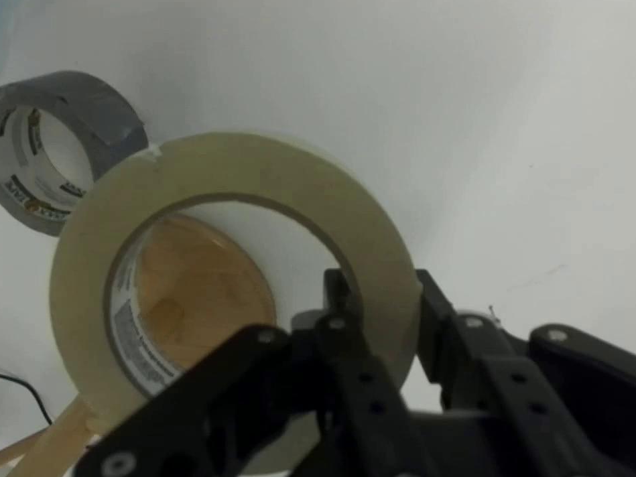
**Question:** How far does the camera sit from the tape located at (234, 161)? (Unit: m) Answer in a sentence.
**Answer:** Its depth is about 0.130 meters.

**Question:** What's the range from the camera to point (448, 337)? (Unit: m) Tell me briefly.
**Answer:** 0.129 meters.

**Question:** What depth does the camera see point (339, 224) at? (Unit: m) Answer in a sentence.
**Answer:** It's roughly 0.136 meters from the lens.

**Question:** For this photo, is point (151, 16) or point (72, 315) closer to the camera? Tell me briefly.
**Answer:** Point (72, 315), I think.

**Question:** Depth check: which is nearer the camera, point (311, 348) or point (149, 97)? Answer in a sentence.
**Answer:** Point (311, 348) is nearer the lens.

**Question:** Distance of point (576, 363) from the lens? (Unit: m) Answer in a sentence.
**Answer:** Its depth is about 0.115 meters.

